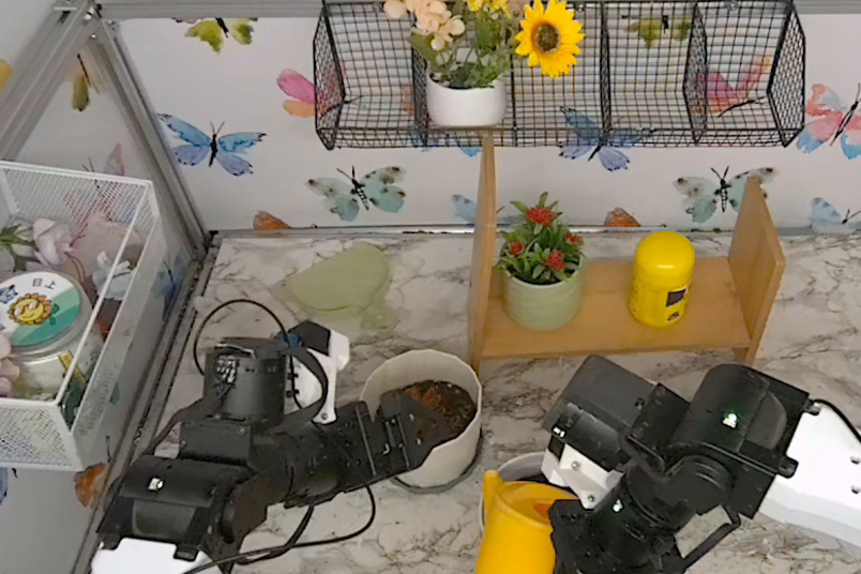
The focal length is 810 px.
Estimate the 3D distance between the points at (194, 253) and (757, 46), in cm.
87.9
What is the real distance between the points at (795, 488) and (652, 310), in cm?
54.6
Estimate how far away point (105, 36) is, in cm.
97.4
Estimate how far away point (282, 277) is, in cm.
118.2
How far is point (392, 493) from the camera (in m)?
0.964
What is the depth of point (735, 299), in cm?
104.8
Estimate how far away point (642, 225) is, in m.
1.265
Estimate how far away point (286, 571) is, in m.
0.909
